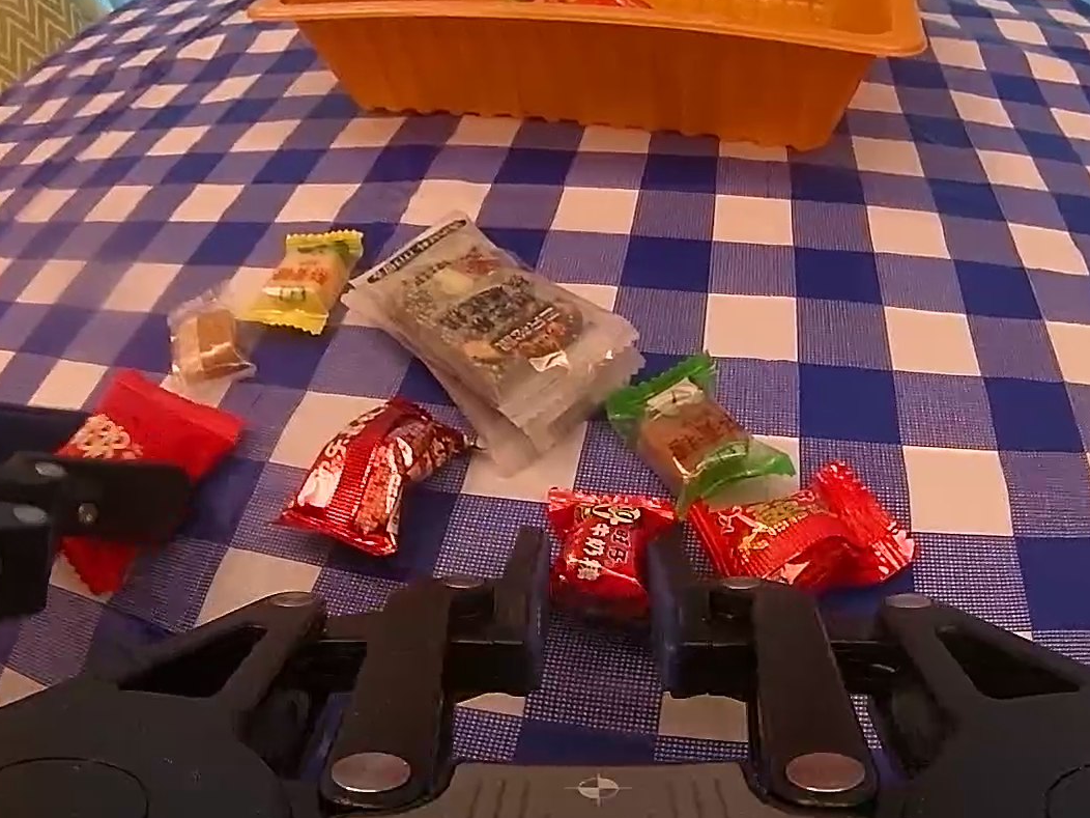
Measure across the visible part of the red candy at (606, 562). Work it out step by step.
Physical span ≈ 2.3 cm
Edge pixels: (602, 613), (612, 495)
Span in the image = √((612 - 602)² + (613 - 495)²) = 118 px
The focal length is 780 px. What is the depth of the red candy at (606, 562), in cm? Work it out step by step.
Depth = focal length · physical span / span in the image = 780 · 2.3 / 118 = 15.2 cm
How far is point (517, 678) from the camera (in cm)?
8.7
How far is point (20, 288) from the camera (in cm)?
27.1
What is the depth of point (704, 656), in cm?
8.9
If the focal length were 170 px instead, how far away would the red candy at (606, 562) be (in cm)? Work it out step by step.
Depth = focal length · physical span / span in the image = 170 · 2.3 / 118 = 3.3 cm
